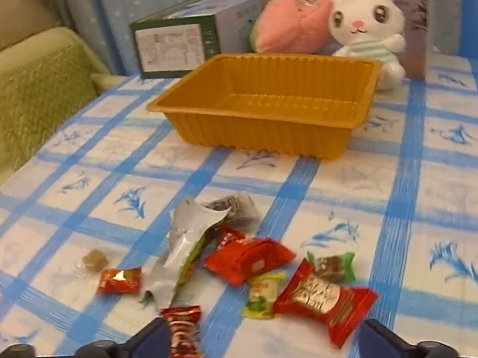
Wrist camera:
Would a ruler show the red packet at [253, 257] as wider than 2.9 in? no
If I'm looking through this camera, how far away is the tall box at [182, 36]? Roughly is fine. Its depth is about 63 cm.
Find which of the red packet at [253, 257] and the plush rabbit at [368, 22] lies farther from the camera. The plush rabbit, by depth.
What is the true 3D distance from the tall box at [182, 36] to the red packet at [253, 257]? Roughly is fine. They're about 52 cm apart.
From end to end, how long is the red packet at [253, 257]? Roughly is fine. Roughly 6 cm at its longest.
